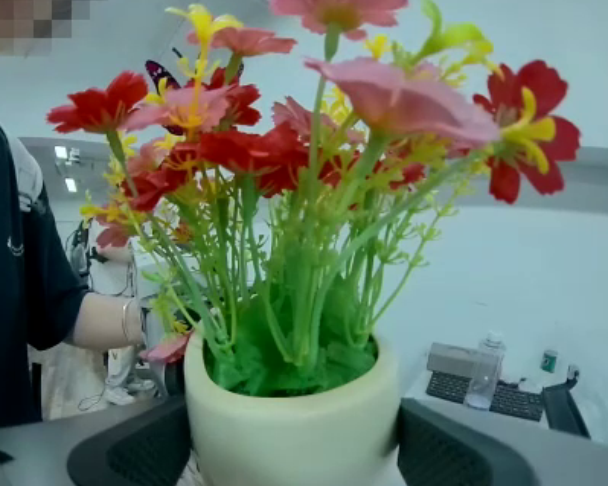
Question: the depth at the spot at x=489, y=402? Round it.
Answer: Its depth is about 37 centimeters.

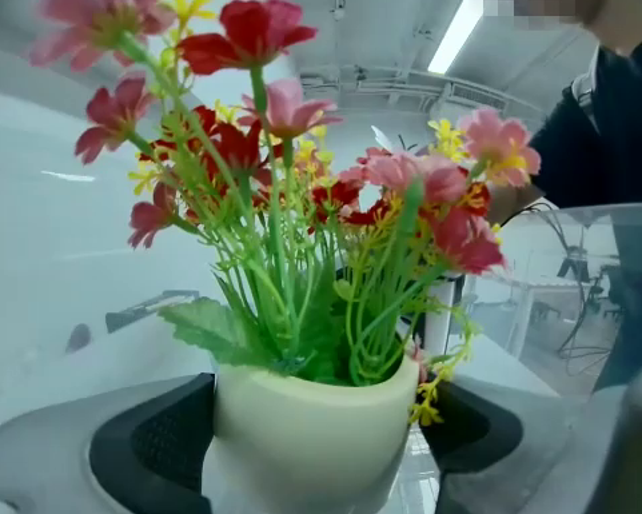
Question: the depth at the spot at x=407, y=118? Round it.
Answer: Its depth is about 272 centimeters.

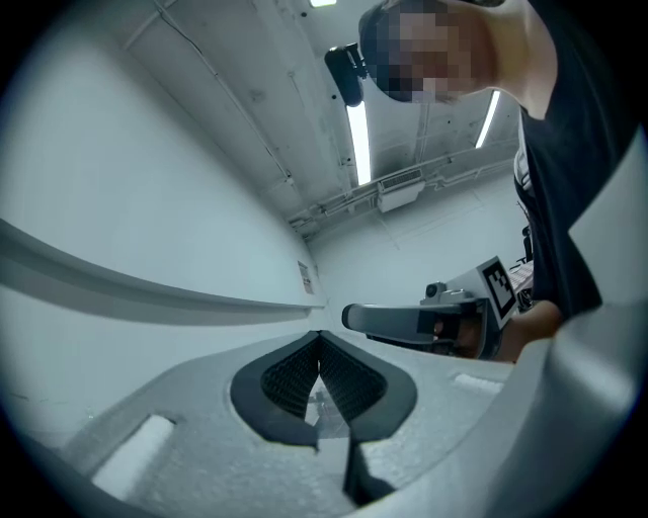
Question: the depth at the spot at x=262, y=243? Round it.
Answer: Its depth is about 163 centimeters.

